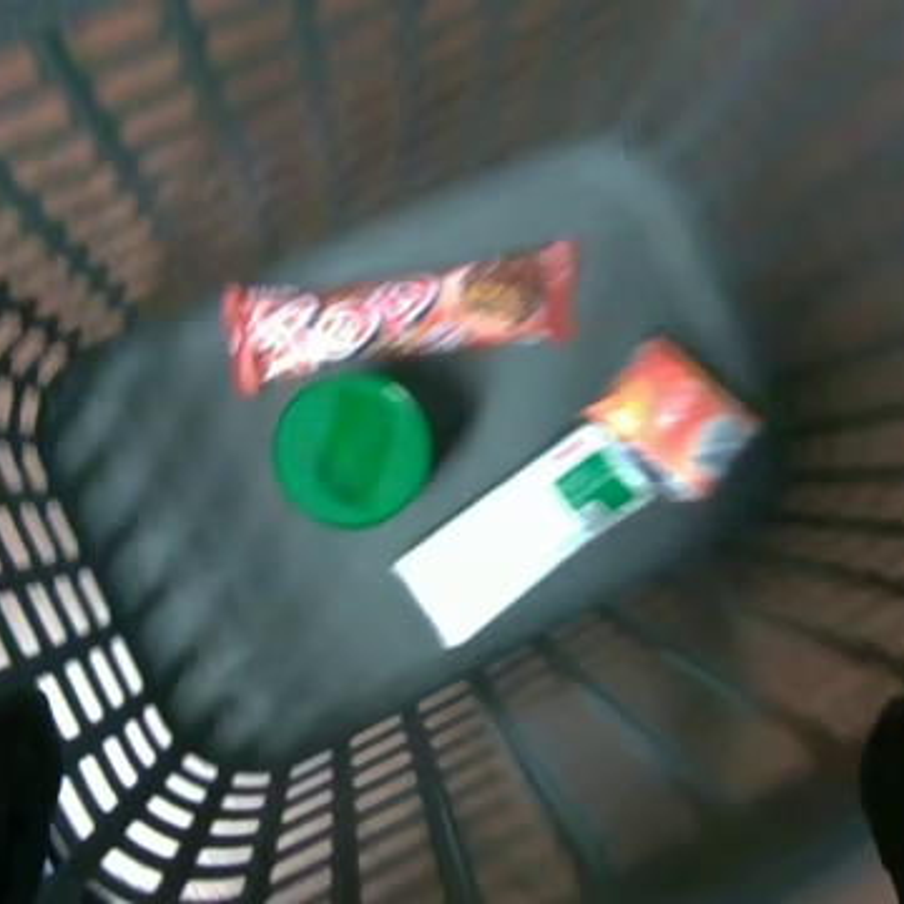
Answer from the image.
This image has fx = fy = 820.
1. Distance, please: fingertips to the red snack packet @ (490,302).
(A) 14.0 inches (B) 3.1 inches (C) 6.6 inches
A
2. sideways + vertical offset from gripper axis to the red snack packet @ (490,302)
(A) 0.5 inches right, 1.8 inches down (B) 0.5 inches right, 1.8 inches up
A
